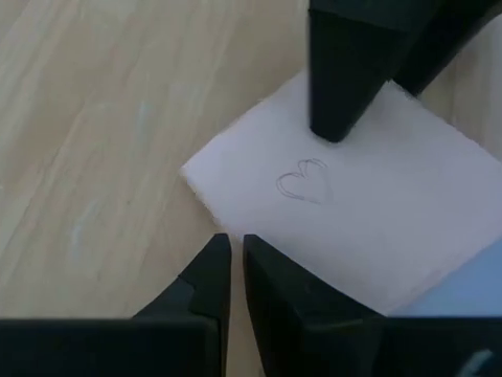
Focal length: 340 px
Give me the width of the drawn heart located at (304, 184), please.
1.8 cm
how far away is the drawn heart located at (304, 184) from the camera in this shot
11.9 cm
